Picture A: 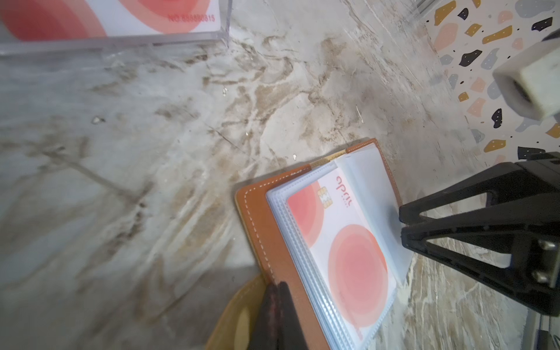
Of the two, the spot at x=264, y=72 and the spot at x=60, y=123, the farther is the spot at x=264, y=72.
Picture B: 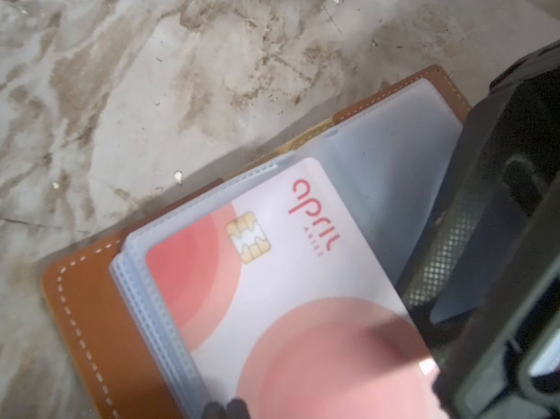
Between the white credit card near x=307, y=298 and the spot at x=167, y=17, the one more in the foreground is the white credit card near x=307, y=298.
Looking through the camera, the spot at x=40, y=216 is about 10.2 cm away.
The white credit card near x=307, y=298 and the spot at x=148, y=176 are 5.9 cm apart.
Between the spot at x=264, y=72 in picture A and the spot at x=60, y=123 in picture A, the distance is 11.4 cm.
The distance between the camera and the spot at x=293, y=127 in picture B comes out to 14.6 cm.
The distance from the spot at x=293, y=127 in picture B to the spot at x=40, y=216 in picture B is 8.9 cm.
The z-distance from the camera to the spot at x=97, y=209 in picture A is 7.4 cm.
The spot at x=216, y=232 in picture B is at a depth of 10.5 cm.
